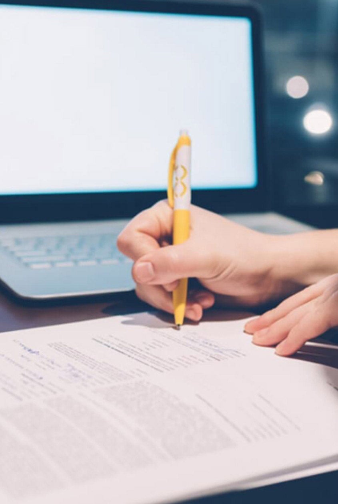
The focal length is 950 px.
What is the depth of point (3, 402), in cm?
51.1
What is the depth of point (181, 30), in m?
0.874
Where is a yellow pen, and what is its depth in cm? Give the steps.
Location: (179, 211)
Edges: (178, 327), (181, 131)
Size in the image = sqrt((181 - 178)^2 + (327 - 131)^2) = 196 px
True size ≈ 13.4 cm
Depth = focal length * true size / size in the image = 950 * 13.4 / 196 = 64.9 cm
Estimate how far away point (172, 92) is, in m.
0.869
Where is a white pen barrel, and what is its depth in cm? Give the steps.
Location: (183, 178)
Edges: (181, 209), (183, 145)
Size in the image = sqrt((183 - 181)^2 + (209 - 145)^2) = 64 px
True size ≈ 4.4 cm
Depth = focal length * true size / size in the image = 950 * 4.4 / 64 = 65.3 cm
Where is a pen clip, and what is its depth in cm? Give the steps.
Location: (171, 177)
Edges: (169, 205), (175, 145)
Size in the image = sqrt((175 - 169)^2 + (205 - 145)^2) = 60 px
True size ≈ 4.3 cm
Depth = focal length * true size / size in the image = 950 * 4.3 / 60 = 68.1 cm
